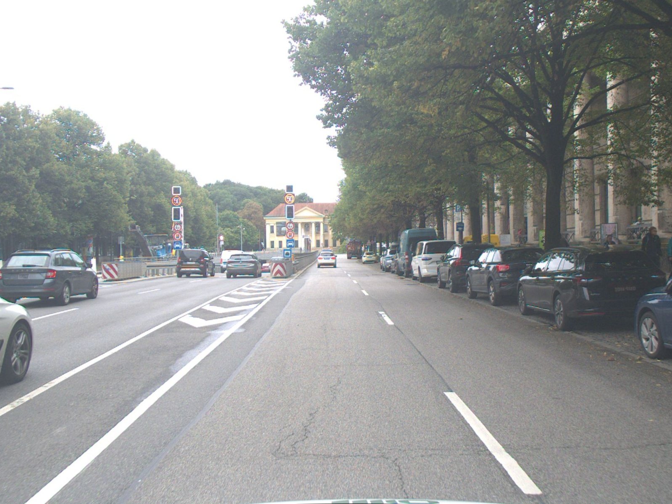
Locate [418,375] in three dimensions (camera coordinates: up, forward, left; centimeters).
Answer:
(-144, 828, -101)

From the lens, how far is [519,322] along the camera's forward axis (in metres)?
14.2

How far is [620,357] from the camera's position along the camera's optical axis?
9697 mm

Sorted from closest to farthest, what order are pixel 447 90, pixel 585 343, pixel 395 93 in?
1. pixel 585 343
2. pixel 395 93
3. pixel 447 90

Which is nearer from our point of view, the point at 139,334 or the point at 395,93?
the point at 139,334

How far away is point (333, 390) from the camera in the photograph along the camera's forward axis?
746 cm

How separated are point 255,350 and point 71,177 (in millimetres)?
73697

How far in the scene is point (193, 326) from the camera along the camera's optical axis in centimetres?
1391

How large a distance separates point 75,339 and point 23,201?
5838 cm

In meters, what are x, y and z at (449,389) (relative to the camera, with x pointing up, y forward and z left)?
(-1.45, 7.48, -1.26)

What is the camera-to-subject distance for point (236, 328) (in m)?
13.4

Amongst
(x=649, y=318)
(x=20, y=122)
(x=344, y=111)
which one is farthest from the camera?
(x=20, y=122)

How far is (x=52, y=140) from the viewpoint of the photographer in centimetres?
7457

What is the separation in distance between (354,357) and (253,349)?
1751 mm

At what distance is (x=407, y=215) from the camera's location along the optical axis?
63.9 metres

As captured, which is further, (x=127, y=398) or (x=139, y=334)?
(x=139, y=334)

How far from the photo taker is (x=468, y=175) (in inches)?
1153

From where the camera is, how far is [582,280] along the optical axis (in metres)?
11.7

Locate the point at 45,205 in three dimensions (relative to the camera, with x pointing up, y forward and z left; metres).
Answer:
(4.67, 71.37, 30.33)

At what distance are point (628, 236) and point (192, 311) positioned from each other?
2651cm

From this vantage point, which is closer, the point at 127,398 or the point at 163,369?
the point at 127,398

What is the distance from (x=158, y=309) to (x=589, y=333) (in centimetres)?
1118

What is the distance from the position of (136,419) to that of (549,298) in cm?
965
